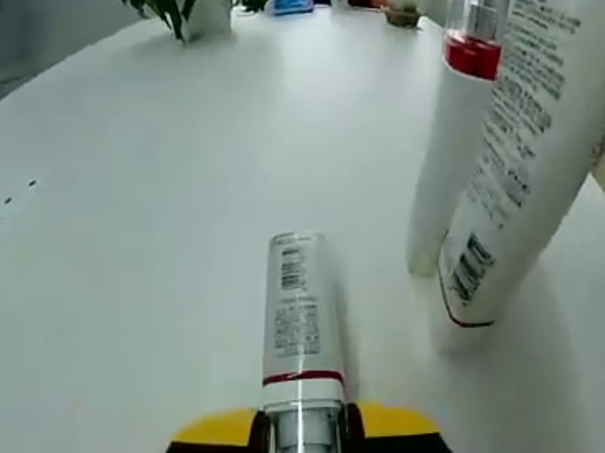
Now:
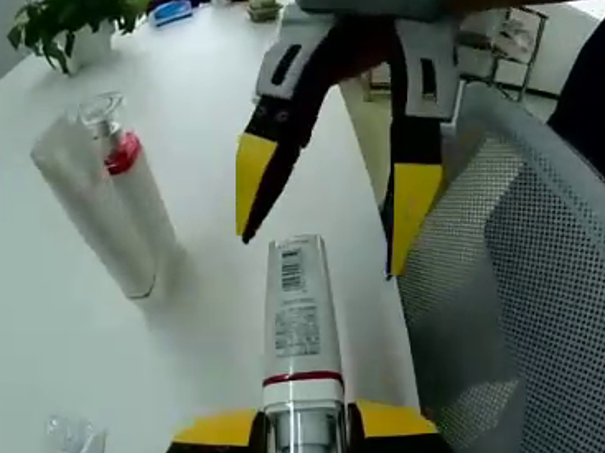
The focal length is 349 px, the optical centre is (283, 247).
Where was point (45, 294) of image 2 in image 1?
[205, 300]
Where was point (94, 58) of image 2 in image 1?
[214, 28]
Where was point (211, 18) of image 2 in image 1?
[332, 19]
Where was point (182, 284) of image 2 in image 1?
hidden
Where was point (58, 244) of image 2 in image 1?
[223, 219]
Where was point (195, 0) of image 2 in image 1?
out of view
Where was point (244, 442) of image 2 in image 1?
on the gripper
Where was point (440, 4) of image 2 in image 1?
moved
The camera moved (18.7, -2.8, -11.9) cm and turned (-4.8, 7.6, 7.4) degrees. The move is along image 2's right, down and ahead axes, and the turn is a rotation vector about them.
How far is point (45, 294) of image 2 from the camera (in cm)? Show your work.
In image 1: (205, 300)
Lens distortion: too large to triangulate
Estimated depth ≈ 30.6 cm
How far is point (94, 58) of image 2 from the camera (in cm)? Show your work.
In image 1: (214, 28)
Lens distortion: too large to triangulate
Estimated depth ≈ 74.4 cm
